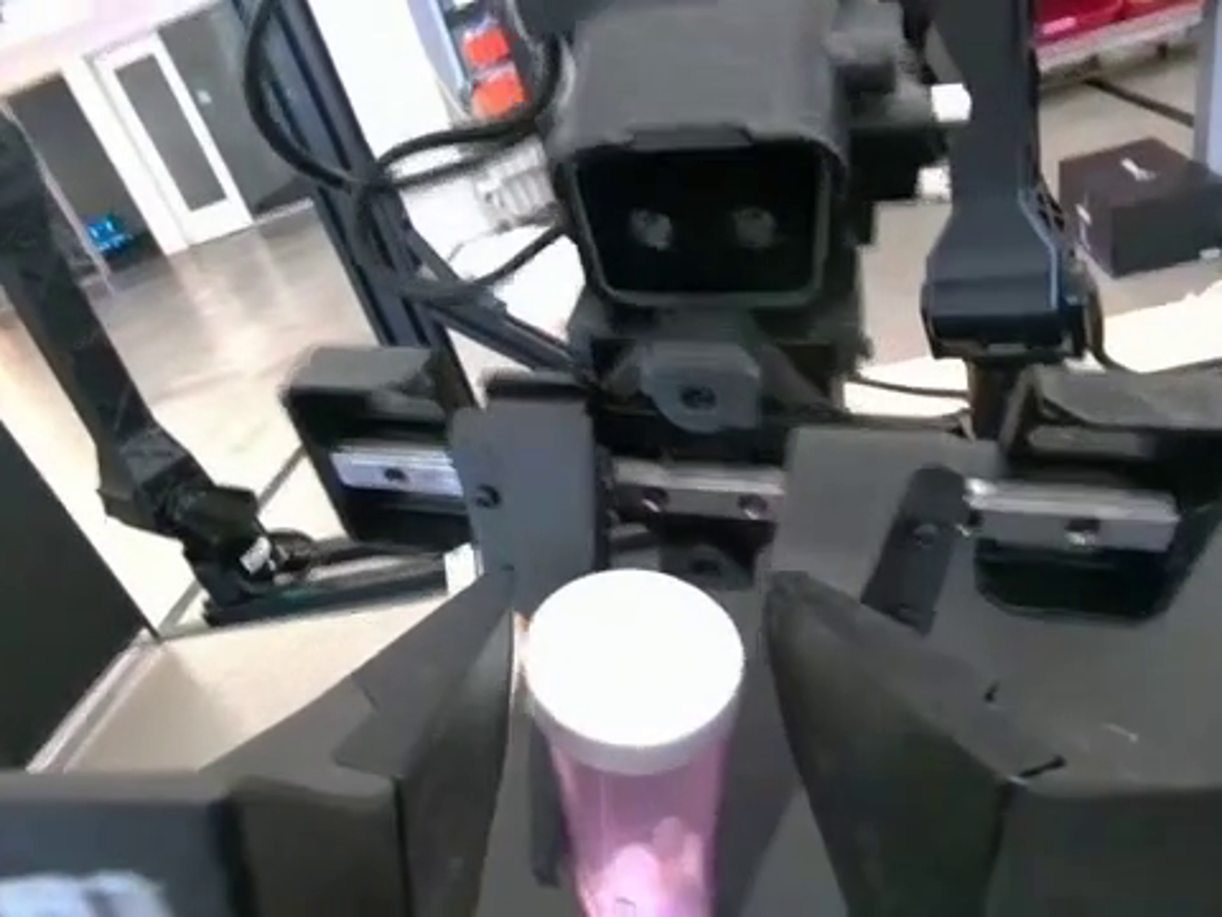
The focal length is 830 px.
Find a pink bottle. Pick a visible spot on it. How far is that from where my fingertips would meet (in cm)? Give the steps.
Where the fingertips would meet: pixel (638, 604), depth ≈ 10.9 cm
Pink bottle: pixel (637, 661), depth ≈ 10.1 cm
Ahead = object depth − fingertip depth = 10.1 − 10.9 = -0.8 cm
Right of the fingertips ≈ -0.1 cm
Down from the fingertips ≈ 0.6 cm
Total distance = √(ahead² + right² + down²) = √((-0.8)² + (-0.1)² + 0.6²) = 1.0 cm
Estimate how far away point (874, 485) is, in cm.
14.3
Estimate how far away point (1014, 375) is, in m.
0.50
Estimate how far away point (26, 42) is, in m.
4.83
